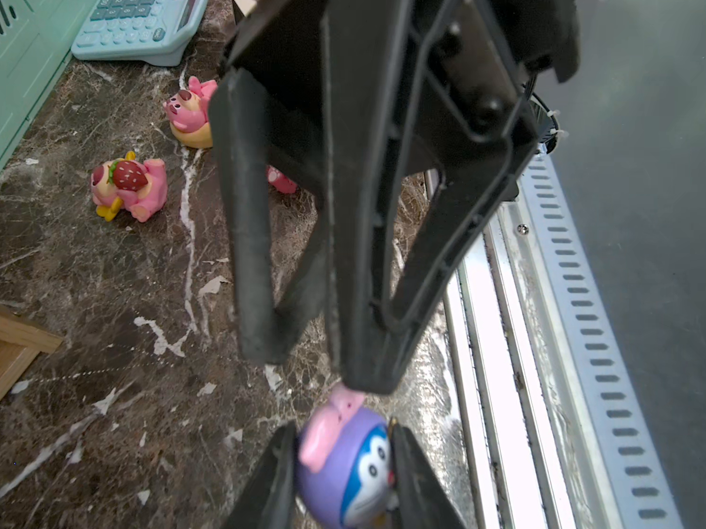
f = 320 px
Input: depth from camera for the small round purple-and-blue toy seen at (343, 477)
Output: 7.6 centimetres.
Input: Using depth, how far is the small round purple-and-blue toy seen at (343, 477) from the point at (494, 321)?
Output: 21.3 centimetres.
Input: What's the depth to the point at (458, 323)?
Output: 25.3 centimetres.
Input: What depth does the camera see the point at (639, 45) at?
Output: 42.3 centimetres.
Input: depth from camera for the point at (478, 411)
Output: 22.8 centimetres.
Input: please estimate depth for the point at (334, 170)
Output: 6.2 centimetres.
